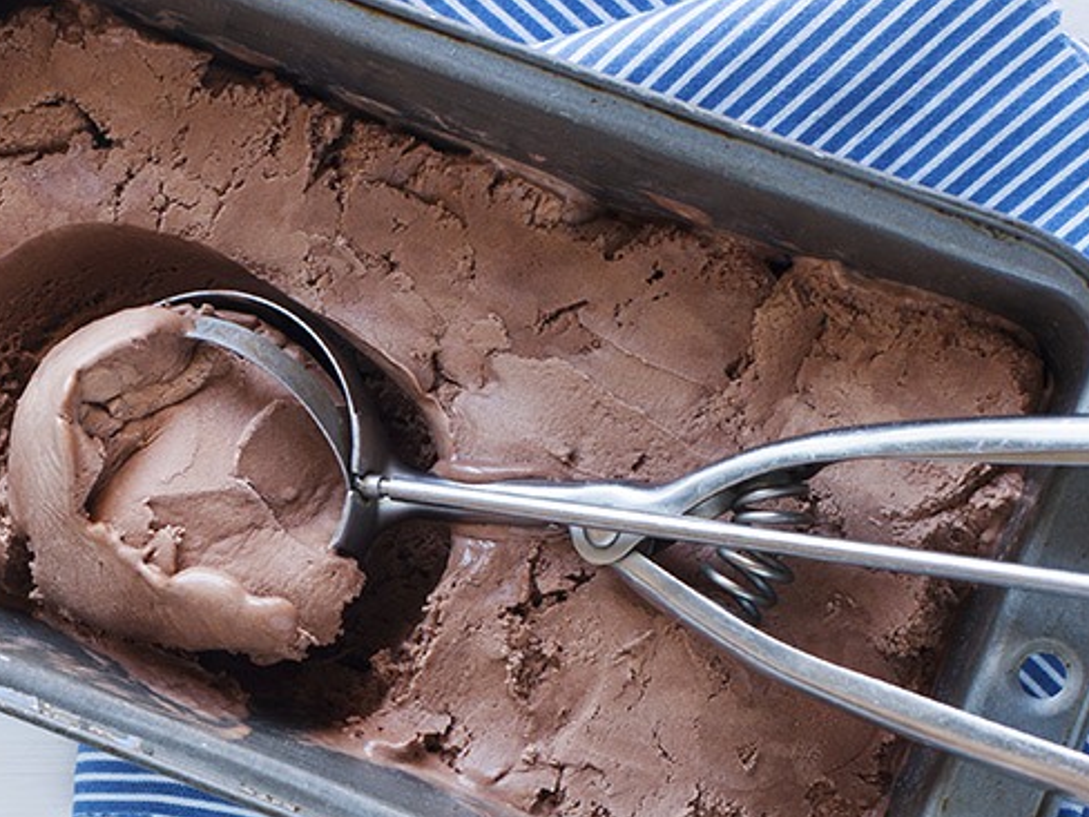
[request] Give your best guess for how wide the scoop of chocolate ice cream at <177, 496> is. [mm] No need to be exact. Answer in JSON.
[reply] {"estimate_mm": 68}
[request] the depth at the ice cream scoop at <788, 474>? [mm] No need to be exact. Answer in JSON.
[reply] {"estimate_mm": 494}
[request] Where along the depth axis is the scoop of chocolate ice cream at <177, 496>, counting from the camera? [mm] No need to be exact. Answer in JSON.
[reply] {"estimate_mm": 514}
